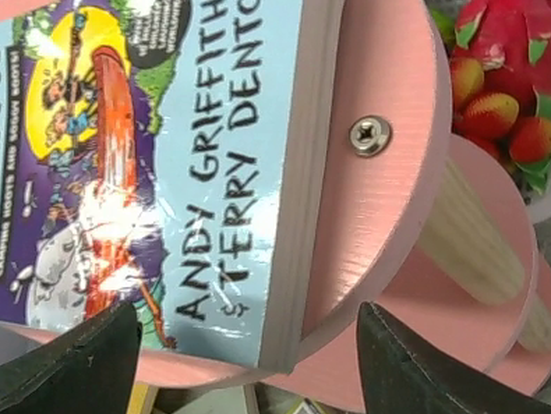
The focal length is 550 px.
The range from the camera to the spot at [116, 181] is 185 millimetres.
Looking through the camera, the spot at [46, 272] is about 193 millimetres away.
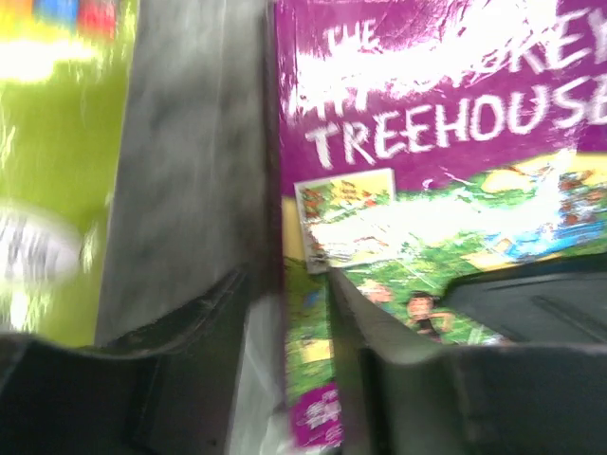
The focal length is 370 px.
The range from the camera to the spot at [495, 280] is 146 millimetres.
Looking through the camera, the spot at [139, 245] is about 136 millimetres away.
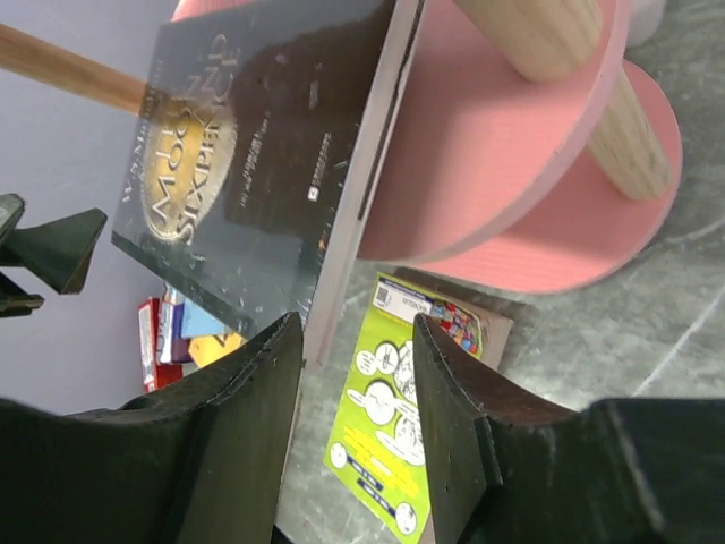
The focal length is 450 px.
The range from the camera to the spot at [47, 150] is 606 millimetres.
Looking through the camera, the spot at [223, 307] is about 197 millimetres away.
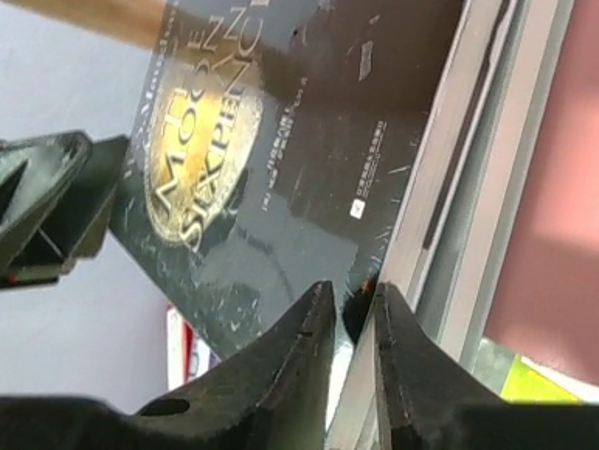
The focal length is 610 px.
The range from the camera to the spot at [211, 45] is 241 millimetres.
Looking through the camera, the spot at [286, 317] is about 115 millimetres away.
